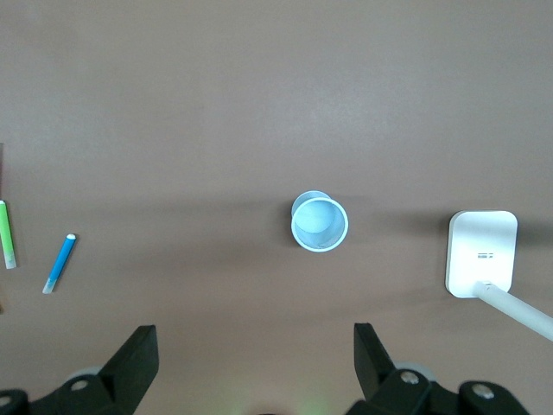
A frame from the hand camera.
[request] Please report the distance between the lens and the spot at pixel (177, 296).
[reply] 65.8cm
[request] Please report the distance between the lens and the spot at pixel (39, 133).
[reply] 60.6cm
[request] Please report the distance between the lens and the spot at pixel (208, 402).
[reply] 69.8cm
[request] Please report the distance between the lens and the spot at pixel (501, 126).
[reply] 59.3cm
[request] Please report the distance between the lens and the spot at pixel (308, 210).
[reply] 61.5cm
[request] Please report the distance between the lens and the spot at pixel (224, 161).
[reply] 61.0cm
